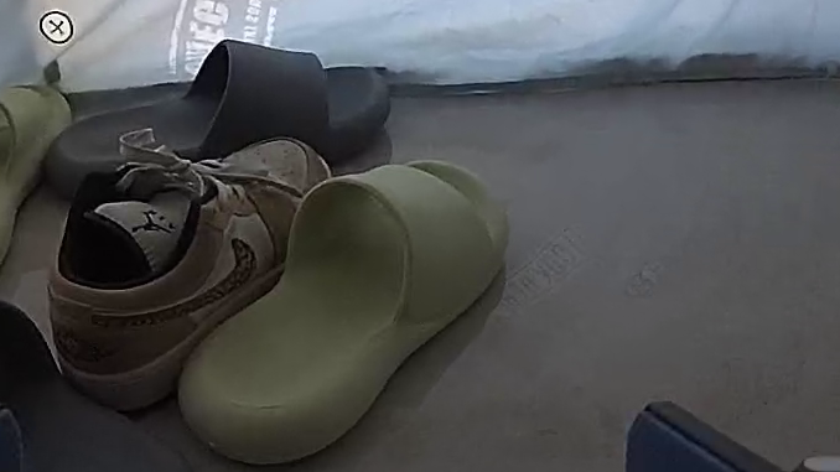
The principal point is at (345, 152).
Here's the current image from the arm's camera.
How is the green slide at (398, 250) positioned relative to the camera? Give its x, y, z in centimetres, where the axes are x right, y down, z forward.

(4.1, 3.2, 52.2)

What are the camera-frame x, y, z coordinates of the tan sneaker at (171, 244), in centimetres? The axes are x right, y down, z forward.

(-8.6, 2.8, 51.0)

